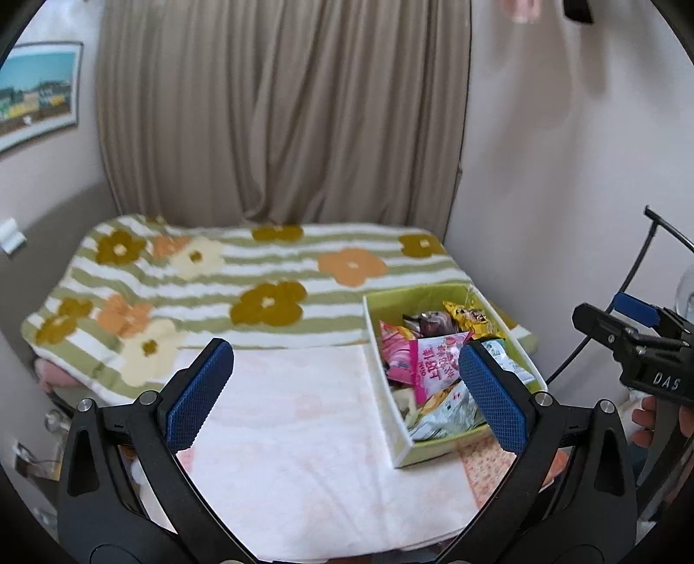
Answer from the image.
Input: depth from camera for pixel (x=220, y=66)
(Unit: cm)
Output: 93.3 centimetres
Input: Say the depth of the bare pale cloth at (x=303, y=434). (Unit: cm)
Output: 38.6 centimetres
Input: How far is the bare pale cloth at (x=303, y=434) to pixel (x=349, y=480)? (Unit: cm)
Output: 11.5 centimetres
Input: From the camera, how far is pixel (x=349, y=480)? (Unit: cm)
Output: 31.5 centimetres
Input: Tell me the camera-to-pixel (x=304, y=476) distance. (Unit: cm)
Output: 31.7 centimetres
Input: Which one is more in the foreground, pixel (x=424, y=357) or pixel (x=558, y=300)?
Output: pixel (x=424, y=357)
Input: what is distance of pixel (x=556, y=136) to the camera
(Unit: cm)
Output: 69.6 centimetres
